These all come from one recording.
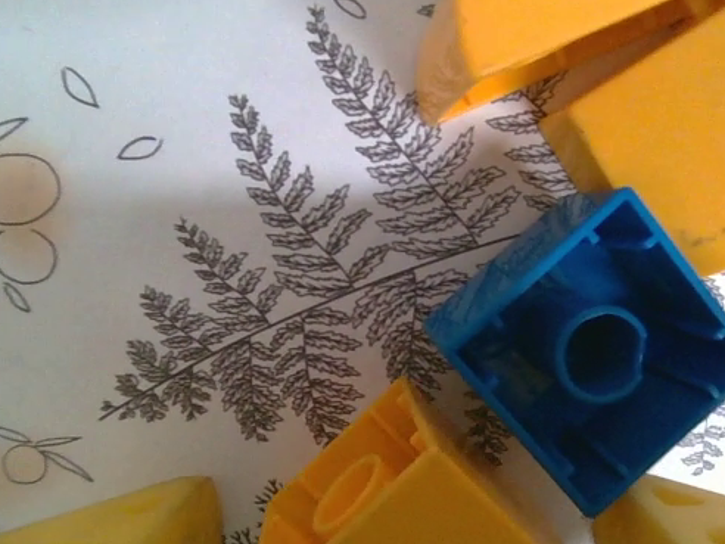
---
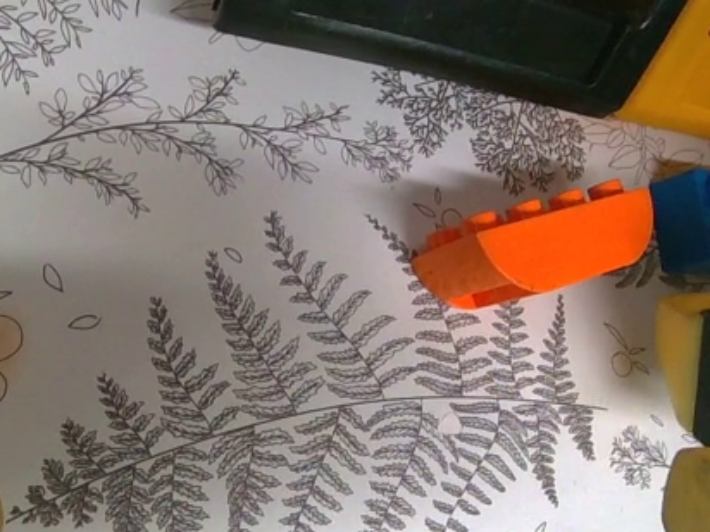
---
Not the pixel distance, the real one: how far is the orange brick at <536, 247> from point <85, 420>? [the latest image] 11.5 centimeters
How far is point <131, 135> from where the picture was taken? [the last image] 16.2 centimeters
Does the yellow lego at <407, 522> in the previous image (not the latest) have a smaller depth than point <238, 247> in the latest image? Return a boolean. true
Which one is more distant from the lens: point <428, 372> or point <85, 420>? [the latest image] point <428, 372>
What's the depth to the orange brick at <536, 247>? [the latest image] 17.2 centimeters
